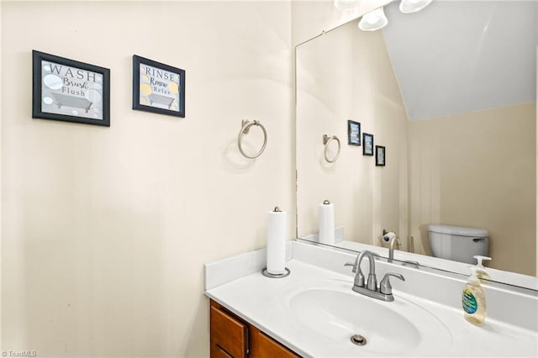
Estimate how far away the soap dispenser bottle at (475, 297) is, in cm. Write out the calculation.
Opposite edges: (474, 269), (480, 325)
True span ≈ 17.6 cm
Span in pixels = √((480 - 474)² + (325 - 269)²) = 56 px
Focal length ≈ 260 px
Distance = focal length · true span / span in pixels = 260 · 17.6 / 56 = 81.7 cm
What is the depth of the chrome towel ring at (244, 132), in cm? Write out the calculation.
Opposite edges: (252, 120), (252, 159)
True span ≈ 18.3 cm
Span in pixels = 159 - 120 = 39 px
Distance = focal length · true span / span in pixels = 260 · 18.3 / 39 = 122.0 cm
